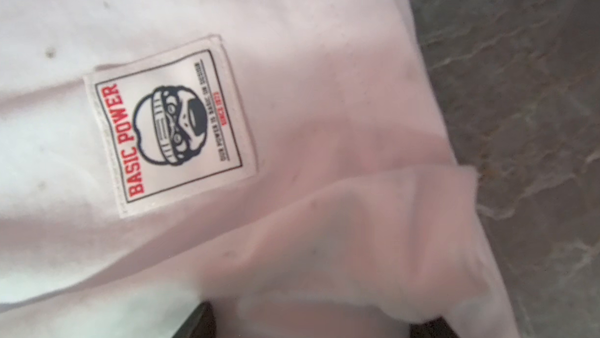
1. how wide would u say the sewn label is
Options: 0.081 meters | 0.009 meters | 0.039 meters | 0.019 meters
0.039 meters
